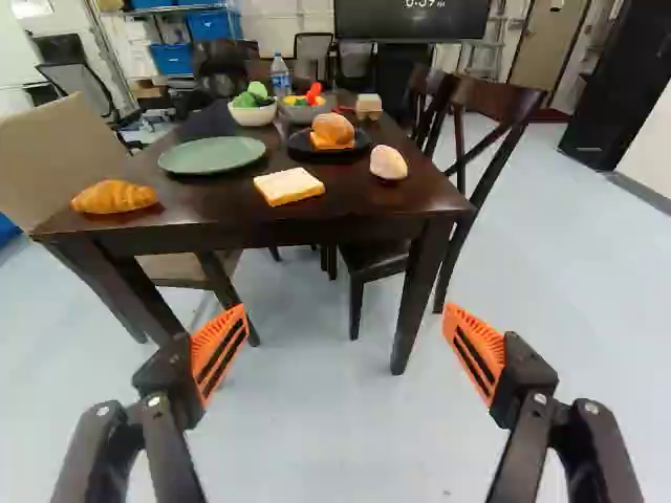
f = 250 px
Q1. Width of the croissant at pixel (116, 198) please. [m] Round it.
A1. 0.06 meters

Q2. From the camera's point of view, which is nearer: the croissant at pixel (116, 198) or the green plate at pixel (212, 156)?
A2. The croissant

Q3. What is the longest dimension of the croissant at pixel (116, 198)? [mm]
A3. 146 millimeters

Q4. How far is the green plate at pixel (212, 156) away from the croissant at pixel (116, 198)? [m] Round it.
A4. 0.28 meters

